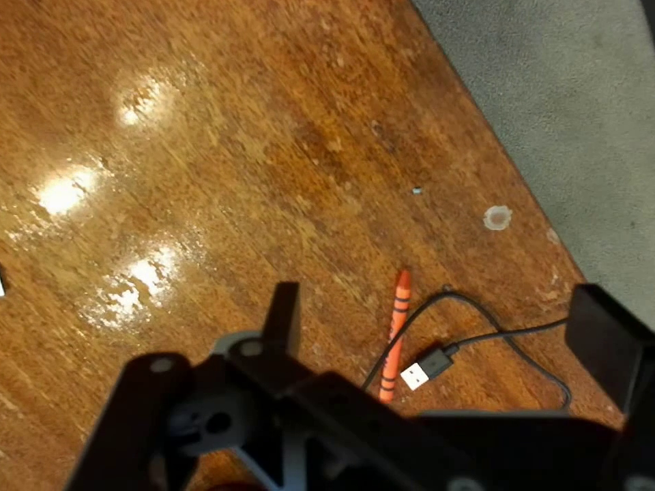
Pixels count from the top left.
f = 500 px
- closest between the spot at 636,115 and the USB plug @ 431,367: the USB plug @ 431,367
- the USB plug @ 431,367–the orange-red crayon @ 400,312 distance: 4 cm
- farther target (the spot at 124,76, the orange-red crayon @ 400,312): the orange-red crayon @ 400,312
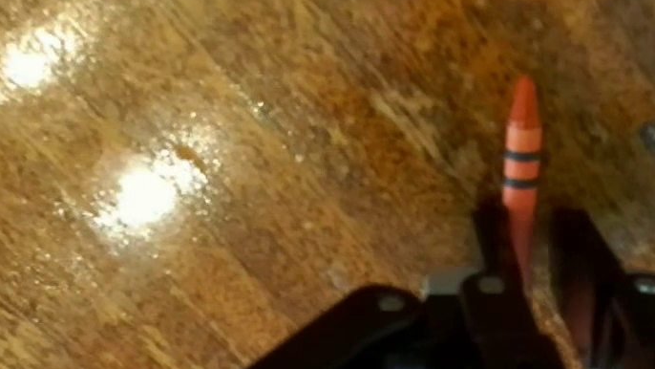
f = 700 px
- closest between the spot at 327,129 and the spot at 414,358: the spot at 414,358
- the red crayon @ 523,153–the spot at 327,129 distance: 5 cm
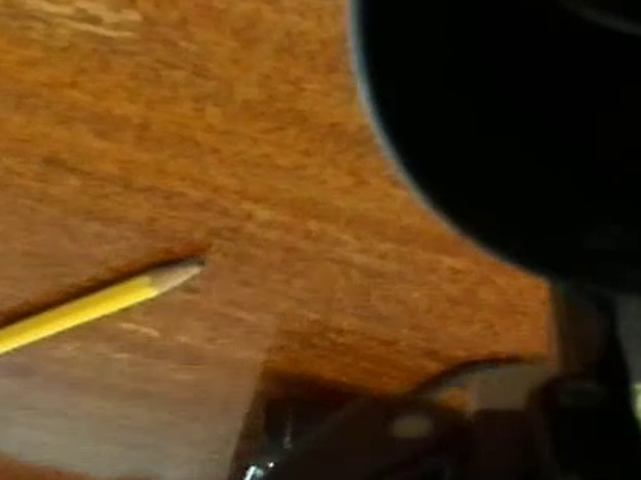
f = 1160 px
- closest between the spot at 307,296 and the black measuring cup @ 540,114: the black measuring cup @ 540,114
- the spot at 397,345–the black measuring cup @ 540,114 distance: 21 cm
